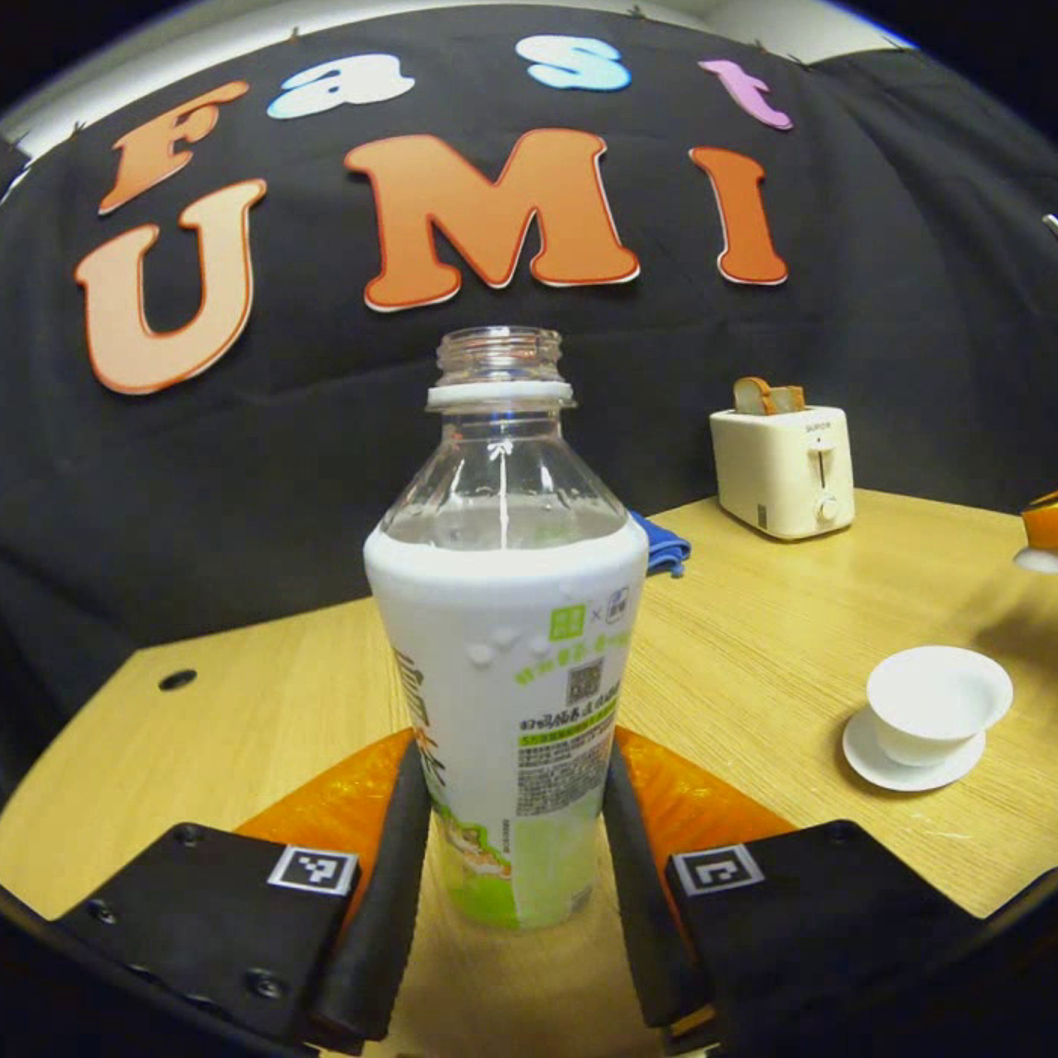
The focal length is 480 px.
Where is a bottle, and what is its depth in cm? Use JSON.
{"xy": [507, 540], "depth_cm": 8.1}
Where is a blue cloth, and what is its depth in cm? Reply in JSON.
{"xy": [668, 550], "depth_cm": 54.6}
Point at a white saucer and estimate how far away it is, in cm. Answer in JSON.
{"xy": [876, 766], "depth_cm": 17.2}
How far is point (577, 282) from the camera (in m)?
0.55
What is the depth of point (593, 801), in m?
0.11
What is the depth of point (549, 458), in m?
0.09
